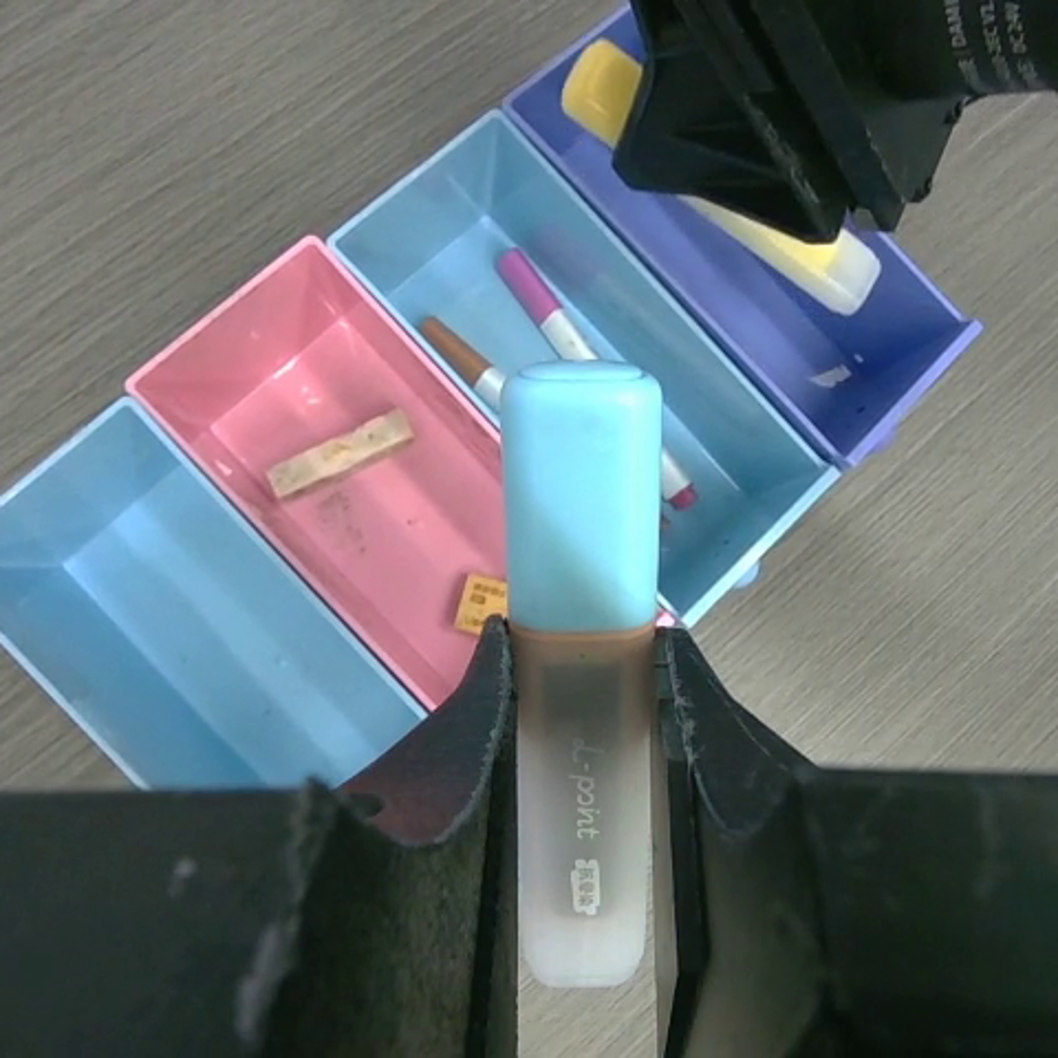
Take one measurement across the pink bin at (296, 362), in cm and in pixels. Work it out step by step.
Physical span ≈ 12.8 cm
Edge pixels: (217, 308), (466, 574)
Apparent span = sqrt((466 - 217)^2 + (574 - 308)^2) = 364 px
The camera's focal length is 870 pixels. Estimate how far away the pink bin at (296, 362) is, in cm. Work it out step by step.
Depth = focal length * physical span / apparent span = 870 * 12.8 / 364 = 30.6 cm
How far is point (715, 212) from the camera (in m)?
0.272
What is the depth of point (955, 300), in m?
0.385
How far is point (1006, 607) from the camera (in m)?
0.376
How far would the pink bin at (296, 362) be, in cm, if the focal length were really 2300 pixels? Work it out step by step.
Depth = focal length * physical span / apparent span = 2300 * 12.8 / 364 = 80.9 cm
